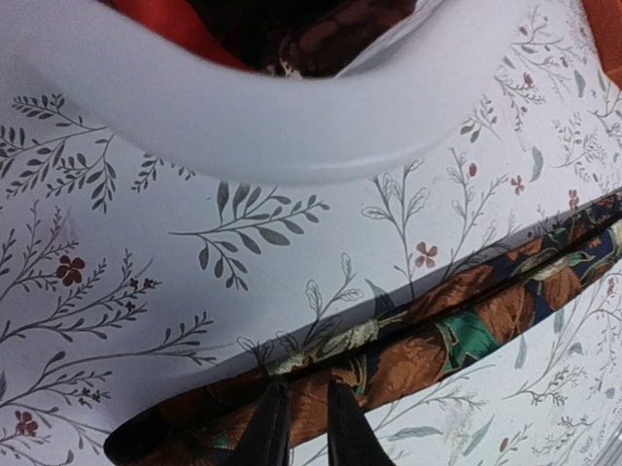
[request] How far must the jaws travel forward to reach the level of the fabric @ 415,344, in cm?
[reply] 3.6 cm
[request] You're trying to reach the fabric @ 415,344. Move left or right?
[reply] Right
